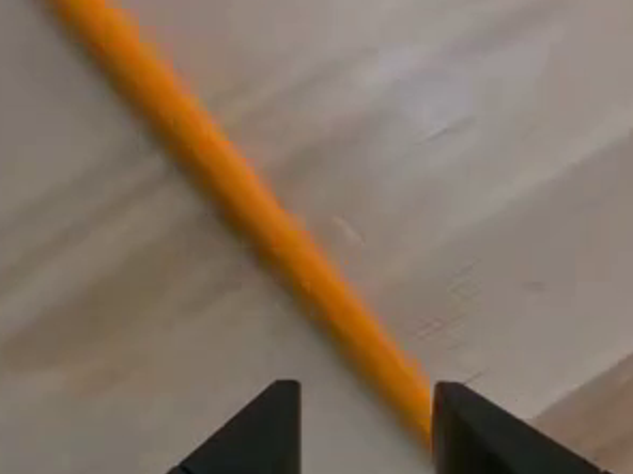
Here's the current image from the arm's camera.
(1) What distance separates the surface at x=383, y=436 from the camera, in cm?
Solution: about 13.5cm
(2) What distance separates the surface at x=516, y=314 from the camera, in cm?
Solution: about 13.8cm
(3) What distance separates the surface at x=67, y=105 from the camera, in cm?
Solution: about 11.2cm
